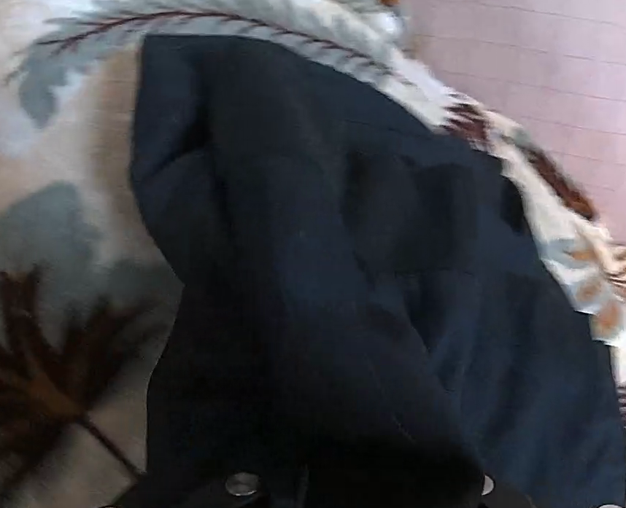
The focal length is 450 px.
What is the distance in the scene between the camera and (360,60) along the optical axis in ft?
0.898

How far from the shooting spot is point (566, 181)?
0.380 meters

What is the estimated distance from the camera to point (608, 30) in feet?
0.928

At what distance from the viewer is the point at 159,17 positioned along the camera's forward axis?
0.189 m

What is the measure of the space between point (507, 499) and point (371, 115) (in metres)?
0.177

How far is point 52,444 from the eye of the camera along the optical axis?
0.122 m

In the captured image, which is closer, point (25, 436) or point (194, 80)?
point (25, 436)

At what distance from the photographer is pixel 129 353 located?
0.149 meters

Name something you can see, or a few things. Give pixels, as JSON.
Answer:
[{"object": "garment", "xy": [365, 257]}]

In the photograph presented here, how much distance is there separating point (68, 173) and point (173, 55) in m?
0.059

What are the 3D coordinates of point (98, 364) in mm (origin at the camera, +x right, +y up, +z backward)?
(-76, -37, -141)

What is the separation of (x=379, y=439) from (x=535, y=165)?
13.99 inches

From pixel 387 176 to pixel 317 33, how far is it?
12.6cm

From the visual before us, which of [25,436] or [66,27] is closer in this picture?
[25,436]

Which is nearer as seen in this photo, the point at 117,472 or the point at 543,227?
the point at 117,472

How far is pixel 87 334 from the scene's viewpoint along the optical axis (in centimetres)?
14.3

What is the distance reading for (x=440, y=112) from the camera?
0.318 meters

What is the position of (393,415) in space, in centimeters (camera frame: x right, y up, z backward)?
(1.7, -3.5, -9.2)
